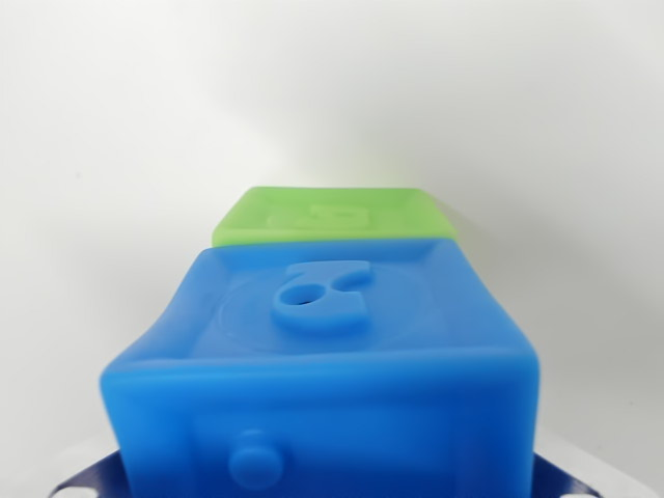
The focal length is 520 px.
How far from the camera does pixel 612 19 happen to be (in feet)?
0.482

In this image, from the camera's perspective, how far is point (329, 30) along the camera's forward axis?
0.148m

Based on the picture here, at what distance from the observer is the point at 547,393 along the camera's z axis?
0.180 metres

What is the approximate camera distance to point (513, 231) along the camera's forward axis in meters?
0.164

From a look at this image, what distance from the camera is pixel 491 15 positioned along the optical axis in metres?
0.147

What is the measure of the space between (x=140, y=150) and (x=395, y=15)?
84 millimetres

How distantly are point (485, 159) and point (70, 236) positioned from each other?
12.9 cm

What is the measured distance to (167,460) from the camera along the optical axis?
0.245 feet

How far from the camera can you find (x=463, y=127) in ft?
0.509

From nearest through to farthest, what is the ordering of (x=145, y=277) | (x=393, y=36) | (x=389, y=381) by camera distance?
(x=389, y=381), (x=393, y=36), (x=145, y=277)

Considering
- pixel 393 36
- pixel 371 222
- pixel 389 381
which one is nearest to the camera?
pixel 389 381

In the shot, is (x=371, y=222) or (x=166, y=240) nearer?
(x=371, y=222)

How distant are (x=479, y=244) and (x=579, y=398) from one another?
6.7 centimetres

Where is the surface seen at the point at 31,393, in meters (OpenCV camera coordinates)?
(-0.105, 0.049, 0.180)

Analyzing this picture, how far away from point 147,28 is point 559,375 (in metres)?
0.167

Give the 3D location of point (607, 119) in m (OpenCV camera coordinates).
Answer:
(0.078, -0.038, 0.155)

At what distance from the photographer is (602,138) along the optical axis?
0.512ft

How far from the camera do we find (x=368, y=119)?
0.155m

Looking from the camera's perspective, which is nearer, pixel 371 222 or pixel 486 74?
pixel 371 222

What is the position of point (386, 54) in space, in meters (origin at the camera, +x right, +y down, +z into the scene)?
(0.013, -0.056, 0.149)

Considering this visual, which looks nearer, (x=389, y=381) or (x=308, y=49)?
(x=389, y=381)

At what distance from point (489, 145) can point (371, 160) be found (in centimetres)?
3.5

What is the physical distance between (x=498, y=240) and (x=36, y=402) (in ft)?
0.537
